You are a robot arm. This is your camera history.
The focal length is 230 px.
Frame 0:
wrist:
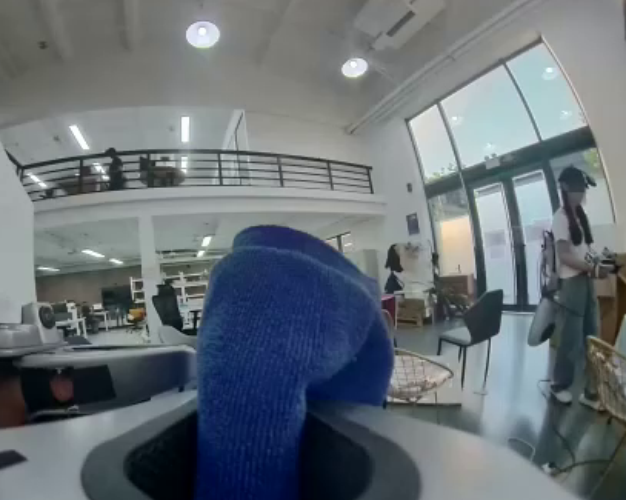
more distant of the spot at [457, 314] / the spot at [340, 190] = The spot at [340, 190]
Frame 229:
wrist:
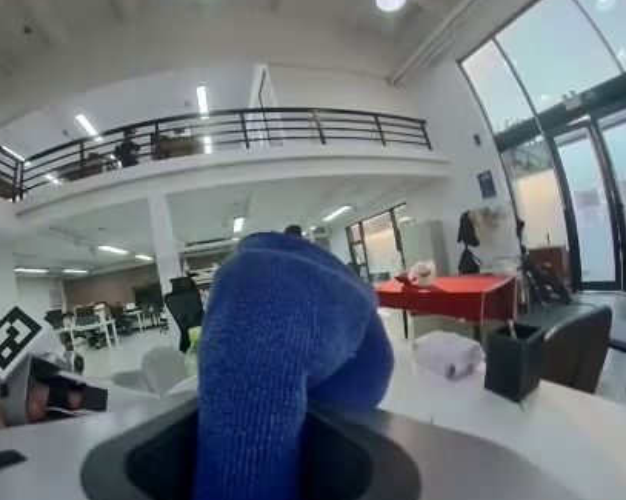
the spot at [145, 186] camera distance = 2.59m
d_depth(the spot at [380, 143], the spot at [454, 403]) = 3.99m
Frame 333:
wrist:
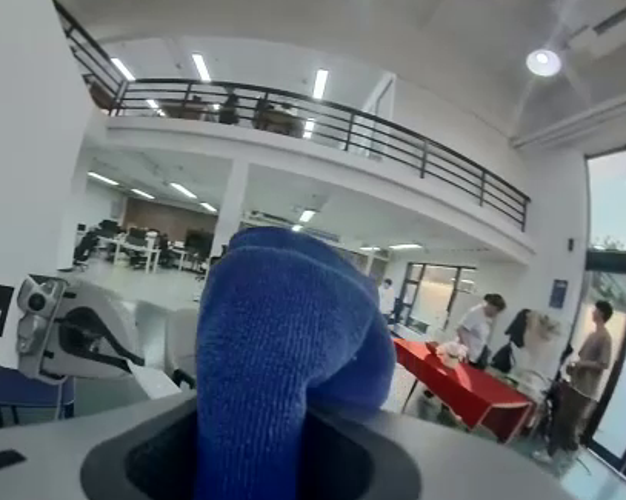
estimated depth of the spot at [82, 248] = 3.79m
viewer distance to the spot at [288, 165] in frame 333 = 3.16m
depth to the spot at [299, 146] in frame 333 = 3.11m
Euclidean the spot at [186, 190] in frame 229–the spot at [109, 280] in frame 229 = 5.41m
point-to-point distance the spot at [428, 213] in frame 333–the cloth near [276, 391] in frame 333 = 3.90m
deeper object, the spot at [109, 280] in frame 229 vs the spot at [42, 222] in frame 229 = The spot at [109, 280] in frame 229
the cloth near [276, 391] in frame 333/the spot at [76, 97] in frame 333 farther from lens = The spot at [76, 97] in frame 333
